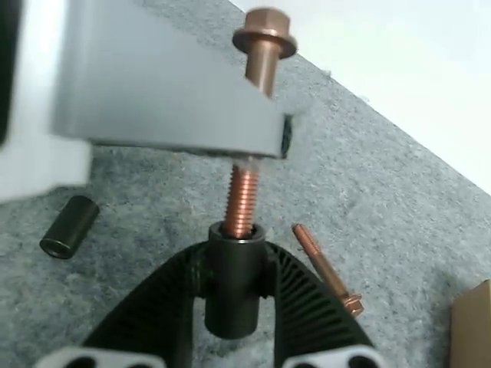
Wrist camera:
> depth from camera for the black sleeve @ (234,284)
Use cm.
About 11.4 centimetres.
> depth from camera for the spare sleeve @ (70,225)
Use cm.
About 19.1 centimetres.
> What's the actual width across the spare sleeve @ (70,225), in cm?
About 1.8 centimetres.
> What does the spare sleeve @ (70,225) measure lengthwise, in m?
About 0.038 metres.
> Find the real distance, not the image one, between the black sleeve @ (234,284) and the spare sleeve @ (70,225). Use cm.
About 12.3 centimetres.
